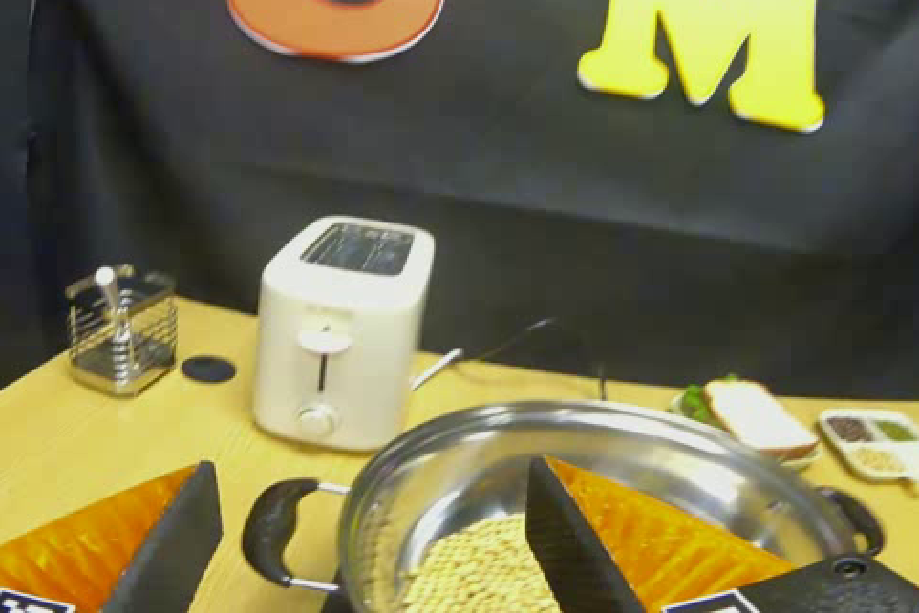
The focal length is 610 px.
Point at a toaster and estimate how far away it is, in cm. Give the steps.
Position in the image: (346, 287)
Edge pixels: (259, 317), (417, 344)
Size in the image = sqrt((417 - 259)^2 + (344 - 317)^2) = 160 px
True size: about 12.1 cm
Distance from the camera = focal length * true size / size in the image = 610 * 12.1 / 160 = 46.1 cm
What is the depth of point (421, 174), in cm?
72.7
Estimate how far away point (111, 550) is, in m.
0.088
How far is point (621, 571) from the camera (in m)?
0.085
